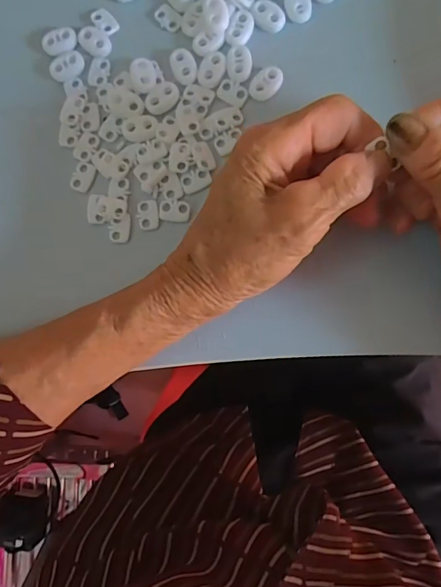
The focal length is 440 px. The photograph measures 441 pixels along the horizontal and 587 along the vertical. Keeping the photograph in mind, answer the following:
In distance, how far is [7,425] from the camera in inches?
8.51

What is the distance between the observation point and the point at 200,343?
25.7 cm

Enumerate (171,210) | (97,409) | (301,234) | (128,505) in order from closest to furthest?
(301,234)
(171,210)
(128,505)
(97,409)

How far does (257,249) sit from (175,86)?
0.135 m

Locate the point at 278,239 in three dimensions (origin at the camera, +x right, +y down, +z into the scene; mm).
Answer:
(25, -23, 192)

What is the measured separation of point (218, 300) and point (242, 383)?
1.031ft

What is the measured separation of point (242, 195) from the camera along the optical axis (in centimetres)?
19.7

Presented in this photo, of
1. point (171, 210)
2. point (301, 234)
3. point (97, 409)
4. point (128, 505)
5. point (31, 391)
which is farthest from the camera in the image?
point (97, 409)

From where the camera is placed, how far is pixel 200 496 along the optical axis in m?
0.336

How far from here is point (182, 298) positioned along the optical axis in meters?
0.210

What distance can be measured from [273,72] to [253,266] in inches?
5.36

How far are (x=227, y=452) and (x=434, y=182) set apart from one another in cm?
25.4

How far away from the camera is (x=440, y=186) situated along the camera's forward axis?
19.1 cm

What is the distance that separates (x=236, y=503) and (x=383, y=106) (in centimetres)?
29.0

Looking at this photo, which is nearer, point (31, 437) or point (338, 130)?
point (338, 130)

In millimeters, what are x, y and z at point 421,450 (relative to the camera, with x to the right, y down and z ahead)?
(168, 131, 368)

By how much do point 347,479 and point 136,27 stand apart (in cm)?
36.0

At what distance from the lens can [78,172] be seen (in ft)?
0.884

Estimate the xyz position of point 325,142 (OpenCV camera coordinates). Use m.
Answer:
(0.049, -0.070, 0.203)

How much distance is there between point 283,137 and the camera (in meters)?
0.195

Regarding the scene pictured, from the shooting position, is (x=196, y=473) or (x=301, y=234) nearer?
(x=301, y=234)

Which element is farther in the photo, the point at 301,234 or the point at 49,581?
the point at 49,581

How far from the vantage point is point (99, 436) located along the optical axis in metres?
0.925
